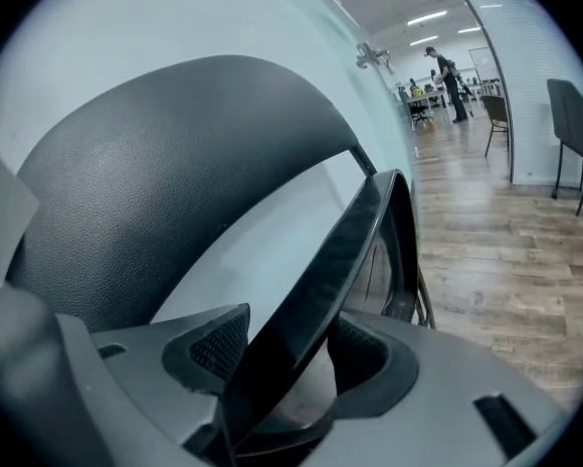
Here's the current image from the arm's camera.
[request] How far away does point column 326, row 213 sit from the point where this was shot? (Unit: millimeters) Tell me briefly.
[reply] 316 mm from the camera.
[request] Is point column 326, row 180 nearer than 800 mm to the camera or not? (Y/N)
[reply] Y
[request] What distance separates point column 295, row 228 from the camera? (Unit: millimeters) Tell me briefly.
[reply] I'd say 261 mm.
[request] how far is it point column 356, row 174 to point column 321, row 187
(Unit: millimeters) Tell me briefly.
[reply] roughly 179 mm
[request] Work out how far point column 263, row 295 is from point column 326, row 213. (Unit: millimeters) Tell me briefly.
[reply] About 203 mm apart.
